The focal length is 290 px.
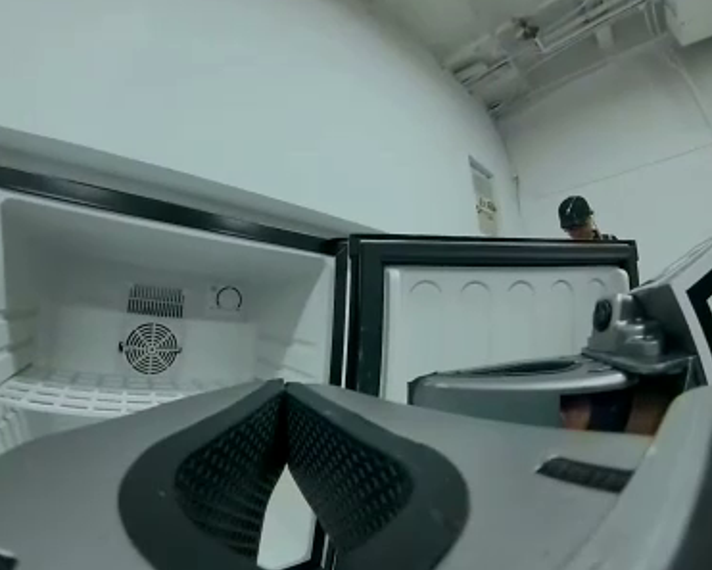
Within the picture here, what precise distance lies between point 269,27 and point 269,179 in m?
0.685

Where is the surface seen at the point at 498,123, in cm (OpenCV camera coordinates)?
(145.3, -149.2, 251.4)

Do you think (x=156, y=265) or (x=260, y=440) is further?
(x=156, y=265)

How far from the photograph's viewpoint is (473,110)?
2.093 meters

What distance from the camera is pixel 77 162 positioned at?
1.485ft

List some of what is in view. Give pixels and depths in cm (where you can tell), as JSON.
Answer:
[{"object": "fridge", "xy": [156, 319], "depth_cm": 38.1}, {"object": "person", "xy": [578, 215]}]

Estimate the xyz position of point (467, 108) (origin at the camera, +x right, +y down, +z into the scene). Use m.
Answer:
(0.934, -1.333, 2.015)

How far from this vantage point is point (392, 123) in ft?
4.152

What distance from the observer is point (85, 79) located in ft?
1.369

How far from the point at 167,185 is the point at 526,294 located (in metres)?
0.791

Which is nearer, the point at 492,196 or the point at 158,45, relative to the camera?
the point at 158,45

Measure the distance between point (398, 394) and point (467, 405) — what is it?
0.646 ft

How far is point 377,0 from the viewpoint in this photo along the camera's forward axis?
4.305 ft

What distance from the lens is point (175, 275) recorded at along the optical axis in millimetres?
401

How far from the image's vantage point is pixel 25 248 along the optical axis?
0.603ft

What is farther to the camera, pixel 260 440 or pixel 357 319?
pixel 357 319

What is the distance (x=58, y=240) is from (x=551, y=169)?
2.983 metres

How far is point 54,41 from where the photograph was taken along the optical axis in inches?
13.06
